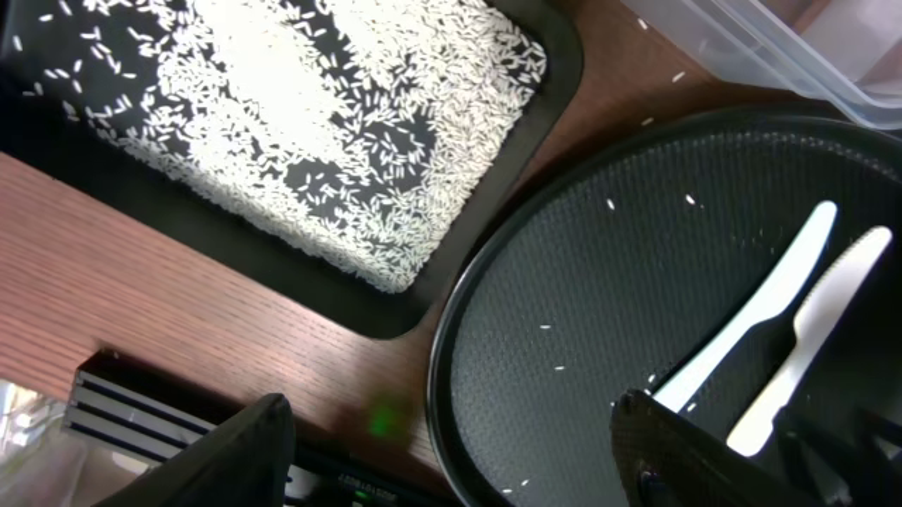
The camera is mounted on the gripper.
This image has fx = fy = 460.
Q1. Along the approach axis only, how far from the fingertips to the black tray at (42, 140), in cm? Format: JSON
A1. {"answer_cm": 17.1}

Q2. what sideways move puts the gripper in line with the black tray at (42, 140), in cm? Format: JSON Use signs: + is right.
A2. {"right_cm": -21.7}

Q3. up or down, end-effector frame, gripper line to the black tray at (42, 140), how far
Answer in cm. Format: JSON Use signs: + is up.
A3. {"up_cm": 2.1}

